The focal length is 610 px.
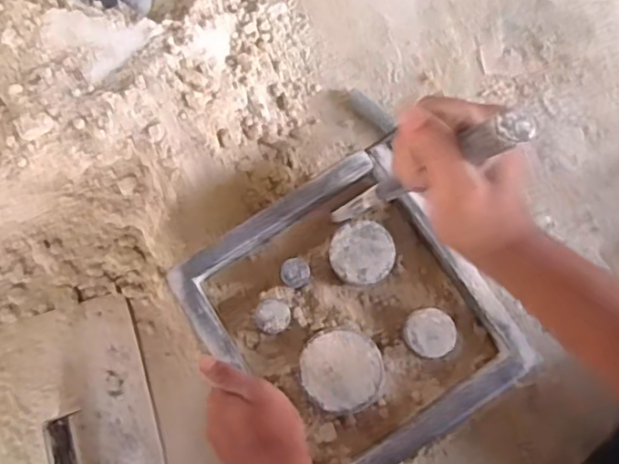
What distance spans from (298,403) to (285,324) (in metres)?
0.070

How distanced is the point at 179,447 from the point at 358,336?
23.5 cm

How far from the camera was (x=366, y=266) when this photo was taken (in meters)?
0.549

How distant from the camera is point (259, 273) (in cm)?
57.7

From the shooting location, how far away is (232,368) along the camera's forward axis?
51.7 cm

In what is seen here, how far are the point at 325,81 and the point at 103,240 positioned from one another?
30.7 cm

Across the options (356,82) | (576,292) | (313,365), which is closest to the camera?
(576,292)

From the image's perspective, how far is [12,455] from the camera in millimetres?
604

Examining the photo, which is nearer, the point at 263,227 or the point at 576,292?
the point at 576,292

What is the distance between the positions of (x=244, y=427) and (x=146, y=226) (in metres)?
0.239

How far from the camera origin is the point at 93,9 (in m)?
0.630

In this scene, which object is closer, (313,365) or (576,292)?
(576,292)

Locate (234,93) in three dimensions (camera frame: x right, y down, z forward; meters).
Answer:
(-0.083, -0.152, 0.650)

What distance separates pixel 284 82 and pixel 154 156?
0.588 ft

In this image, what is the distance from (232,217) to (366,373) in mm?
218

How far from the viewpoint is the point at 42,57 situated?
0.617 metres

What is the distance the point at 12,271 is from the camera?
0.619 meters

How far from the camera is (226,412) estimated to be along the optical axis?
0.496 metres

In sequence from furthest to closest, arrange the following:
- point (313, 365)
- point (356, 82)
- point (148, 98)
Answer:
point (356, 82) → point (148, 98) → point (313, 365)

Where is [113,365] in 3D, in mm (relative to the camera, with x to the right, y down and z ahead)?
(-207, 138, 632)

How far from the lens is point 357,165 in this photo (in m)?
0.561

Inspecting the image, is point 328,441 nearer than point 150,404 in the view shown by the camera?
Yes

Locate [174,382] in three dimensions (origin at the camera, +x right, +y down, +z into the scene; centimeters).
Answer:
(-14.3, 15.6, 63.6)
